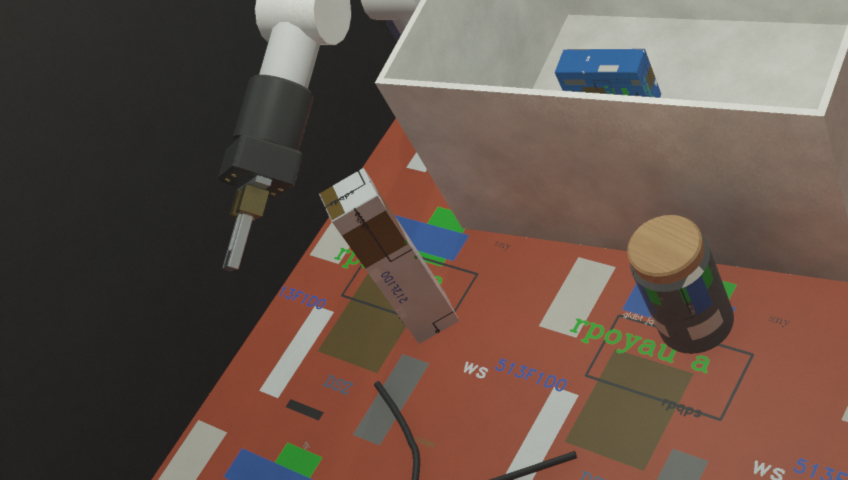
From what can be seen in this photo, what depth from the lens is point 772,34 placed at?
1321mm

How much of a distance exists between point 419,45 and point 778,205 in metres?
0.358

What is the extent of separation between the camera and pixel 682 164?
1080 mm

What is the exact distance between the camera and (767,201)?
1074 millimetres

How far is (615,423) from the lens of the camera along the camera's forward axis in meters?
1.128

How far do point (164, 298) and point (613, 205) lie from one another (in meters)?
0.675

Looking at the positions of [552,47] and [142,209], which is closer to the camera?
[552,47]

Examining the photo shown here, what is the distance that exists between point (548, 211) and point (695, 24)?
0.294 meters

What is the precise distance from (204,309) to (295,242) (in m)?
0.176

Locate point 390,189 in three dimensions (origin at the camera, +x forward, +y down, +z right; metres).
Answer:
(1.401, -0.054, -0.036)

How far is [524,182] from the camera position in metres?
1.206

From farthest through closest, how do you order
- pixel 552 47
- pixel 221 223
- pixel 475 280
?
1. pixel 221 223
2. pixel 552 47
3. pixel 475 280

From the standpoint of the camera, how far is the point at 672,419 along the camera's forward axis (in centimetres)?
111.0

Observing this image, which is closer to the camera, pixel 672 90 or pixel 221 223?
pixel 672 90

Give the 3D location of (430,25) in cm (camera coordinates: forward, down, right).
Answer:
(122.3, -20.0, 0.6)

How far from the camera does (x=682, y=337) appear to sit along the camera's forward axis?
111.5 cm

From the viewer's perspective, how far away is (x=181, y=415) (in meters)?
1.698
